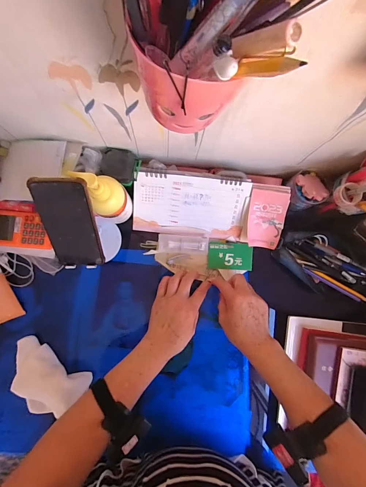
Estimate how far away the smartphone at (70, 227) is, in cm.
40.9
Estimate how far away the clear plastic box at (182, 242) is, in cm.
56.2
